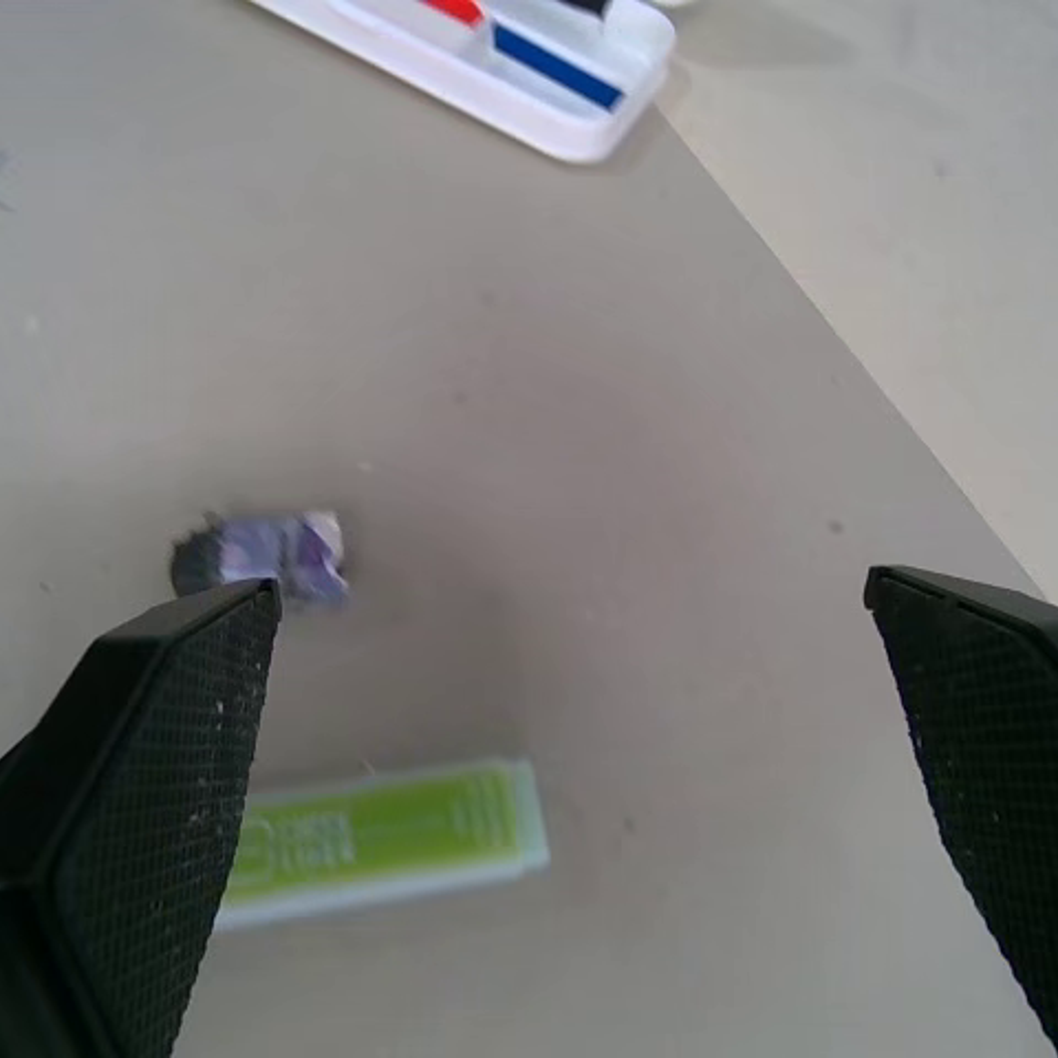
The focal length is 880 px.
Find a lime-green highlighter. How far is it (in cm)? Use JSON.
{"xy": [375, 838], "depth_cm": 17.5}
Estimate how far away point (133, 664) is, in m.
0.071
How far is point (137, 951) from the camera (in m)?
0.064
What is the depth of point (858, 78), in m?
0.373
